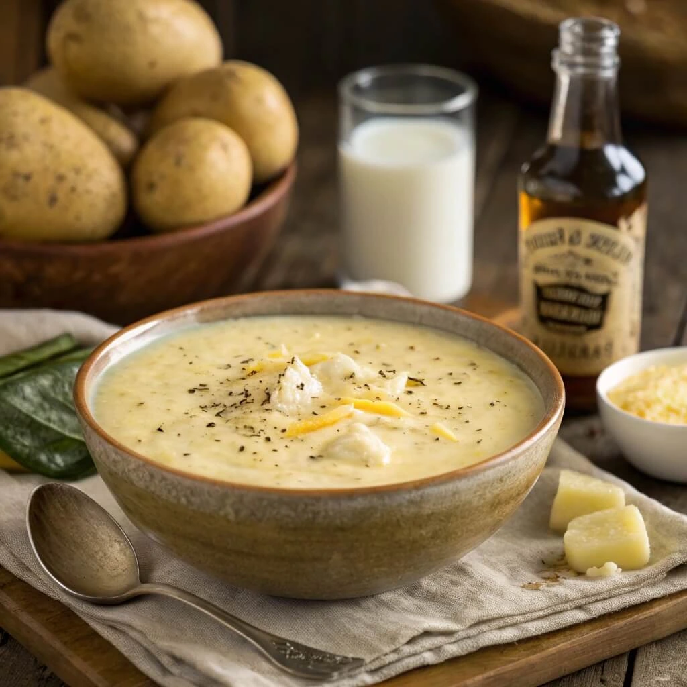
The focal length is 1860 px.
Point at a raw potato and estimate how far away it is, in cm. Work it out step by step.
Position in the image: (238, 112)
Edges: (176, 83), (297, 139)
Span in pixels = √((297 - 176)² + (139 - 83)²) = 133 px
Actual span ≈ 6.0 cm
Distance = focal length · actual span / span in pixels = 1860 · 6.0 / 133 = 83.9 cm
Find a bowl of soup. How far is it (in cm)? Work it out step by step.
Position in the image: (319, 435)
Edges: (85, 431), (552, 438)
Span in pixels = √((552 - 85)² + (438 - 431)²) = 467 px
Actual span ≈ 15.1 cm
Distance = focal length · actual span / span in pixels = 1860 · 15.1 / 467 = 60.1 cm
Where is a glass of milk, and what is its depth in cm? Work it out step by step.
Position in the image: (408, 178)
Edges: (402, 64), (415, 295)
Span in pixels = √((415 - 402)² + (295 - 64)²) = 231 px
Actual span ≈ 11.3 cm
Distance = focal length · actual span / span in pixels = 1860 · 11.3 / 231 = 91.0 cm
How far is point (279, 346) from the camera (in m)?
0.671
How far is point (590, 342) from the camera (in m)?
0.768
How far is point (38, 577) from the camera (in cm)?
62.4
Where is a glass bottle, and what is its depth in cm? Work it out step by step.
Position in the image: (584, 218)
Edges: (581, 407), (587, 17)
Span in pixels = √((587 - 581)² + (407 - 17)²) = 390 px
Actual span ≈ 16.0 cm
Distance = focal length · actual span / span in pixels = 1860 · 16.0 / 390 = 76.3 cm
